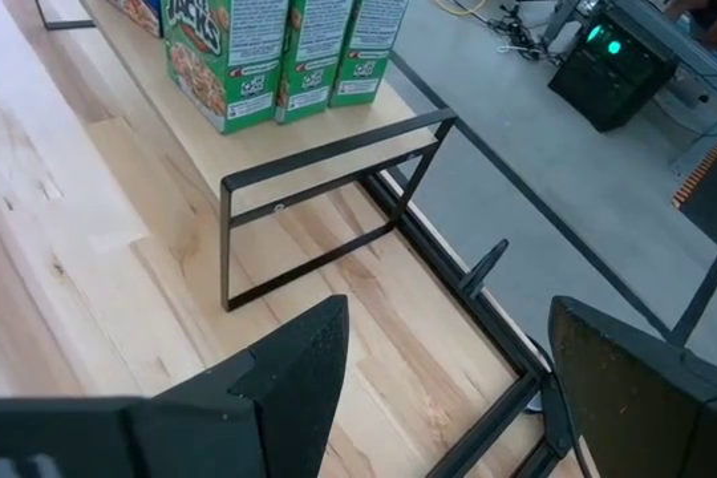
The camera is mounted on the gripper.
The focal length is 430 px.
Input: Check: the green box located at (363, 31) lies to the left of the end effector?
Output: yes
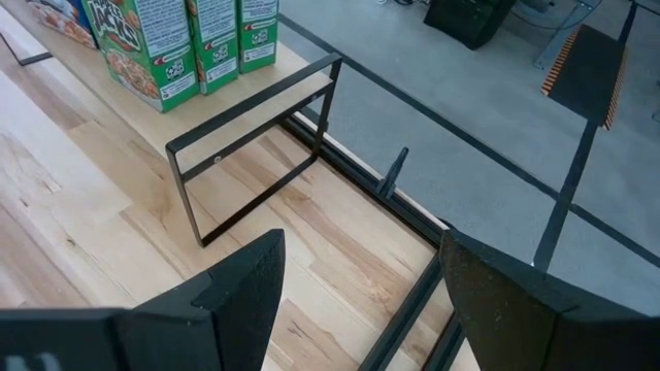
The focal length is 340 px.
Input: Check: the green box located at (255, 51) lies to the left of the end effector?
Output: yes
